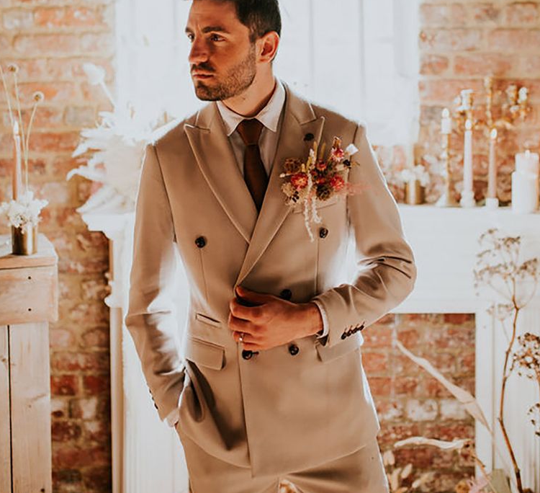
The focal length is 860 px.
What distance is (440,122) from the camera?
3266 mm

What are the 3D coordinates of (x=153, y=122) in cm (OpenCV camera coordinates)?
(-43, -46, 316)

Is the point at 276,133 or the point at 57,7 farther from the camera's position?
the point at 57,7

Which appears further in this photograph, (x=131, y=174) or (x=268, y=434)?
(x=131, y=174)

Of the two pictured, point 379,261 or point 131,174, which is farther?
point 131,174

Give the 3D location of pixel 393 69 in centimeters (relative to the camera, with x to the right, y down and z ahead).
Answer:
(48, -68, 332)

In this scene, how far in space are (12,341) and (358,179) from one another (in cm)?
133

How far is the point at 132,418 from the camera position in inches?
126

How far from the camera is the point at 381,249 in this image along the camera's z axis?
6.63 feet

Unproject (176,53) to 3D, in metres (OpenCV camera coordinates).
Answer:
(-0.36, -0.74, 3.29)

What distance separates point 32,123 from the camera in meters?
3.21

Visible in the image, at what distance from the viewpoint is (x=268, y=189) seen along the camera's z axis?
1965 mm

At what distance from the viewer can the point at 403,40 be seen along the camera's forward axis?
3.28 metres

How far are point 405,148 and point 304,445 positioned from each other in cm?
161

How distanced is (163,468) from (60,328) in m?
0.67

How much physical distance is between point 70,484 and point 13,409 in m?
0.77

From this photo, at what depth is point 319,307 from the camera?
1.94 metres

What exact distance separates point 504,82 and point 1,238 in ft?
6.36

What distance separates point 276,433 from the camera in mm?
1988

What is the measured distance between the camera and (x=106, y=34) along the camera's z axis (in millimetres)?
3176

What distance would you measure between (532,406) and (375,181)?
1565mm
